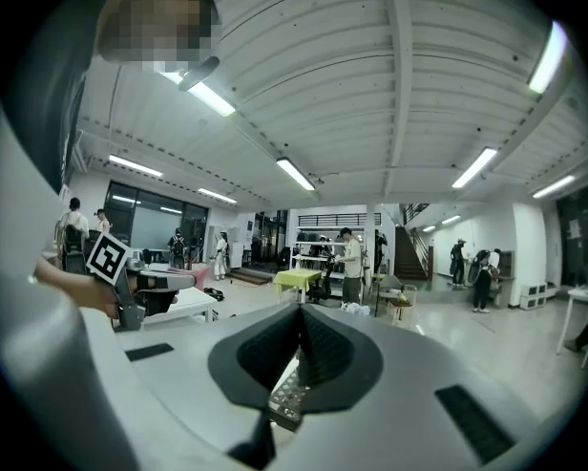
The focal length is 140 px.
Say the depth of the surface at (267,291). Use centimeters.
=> That's 369.9 cm.
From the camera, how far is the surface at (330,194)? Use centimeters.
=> 407.4 cm or so.
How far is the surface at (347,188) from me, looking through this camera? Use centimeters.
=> 356.7 cm, roughly.
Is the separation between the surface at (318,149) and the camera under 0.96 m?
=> nope
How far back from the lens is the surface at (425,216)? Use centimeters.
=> Looks like 384.0 cm.
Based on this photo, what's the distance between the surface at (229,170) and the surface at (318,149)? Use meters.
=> Best guess: 2.061 m.
